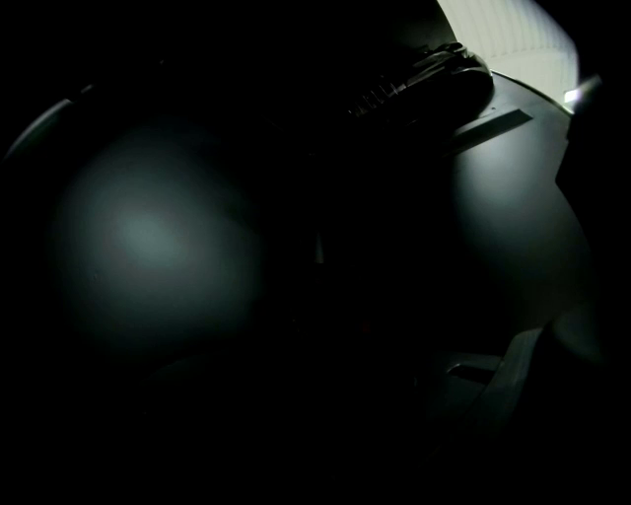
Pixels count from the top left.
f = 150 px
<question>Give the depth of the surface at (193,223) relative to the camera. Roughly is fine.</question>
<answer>around 83 millimetres</answer>
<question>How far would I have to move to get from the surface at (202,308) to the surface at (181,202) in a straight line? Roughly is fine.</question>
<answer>around 72 millimetres</answer>
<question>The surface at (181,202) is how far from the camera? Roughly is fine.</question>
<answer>around 79 millimetres</answer>
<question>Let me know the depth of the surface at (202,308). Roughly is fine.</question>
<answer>around 75 millimetres</answer>
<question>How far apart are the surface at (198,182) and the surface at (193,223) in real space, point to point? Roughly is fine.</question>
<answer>around 35 millimetres</answer>
